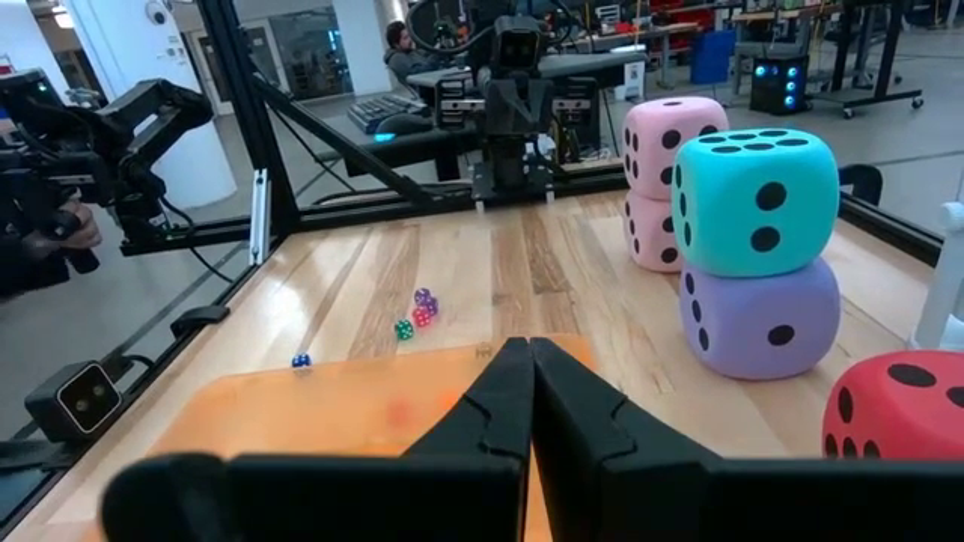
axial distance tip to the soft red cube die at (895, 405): 0.082 metres
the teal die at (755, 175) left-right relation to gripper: right
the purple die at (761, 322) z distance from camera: 0.322 metres
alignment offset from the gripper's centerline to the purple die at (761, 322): right 0.173 metres; down 0.088 metres
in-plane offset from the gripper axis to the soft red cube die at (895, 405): right 0.168 metres; down 0.072 metres
